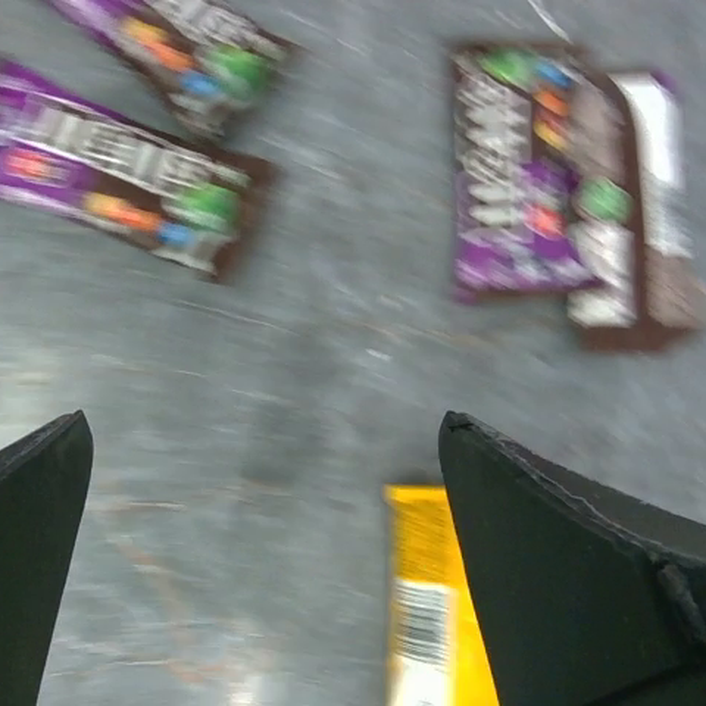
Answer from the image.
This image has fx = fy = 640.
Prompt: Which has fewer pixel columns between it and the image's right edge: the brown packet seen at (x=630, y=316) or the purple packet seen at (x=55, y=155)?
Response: the brown packet

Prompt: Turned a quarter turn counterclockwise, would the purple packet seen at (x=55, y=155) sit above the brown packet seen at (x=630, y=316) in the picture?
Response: no

